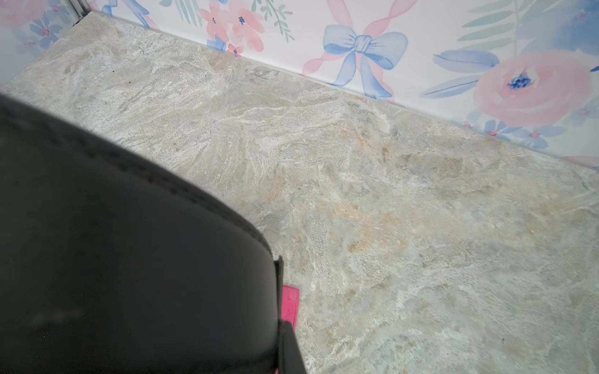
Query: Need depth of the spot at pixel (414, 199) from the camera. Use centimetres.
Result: 42.0 cm
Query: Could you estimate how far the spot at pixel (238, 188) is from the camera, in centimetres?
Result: 38.7 cm
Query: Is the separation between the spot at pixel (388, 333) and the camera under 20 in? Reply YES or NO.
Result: YES
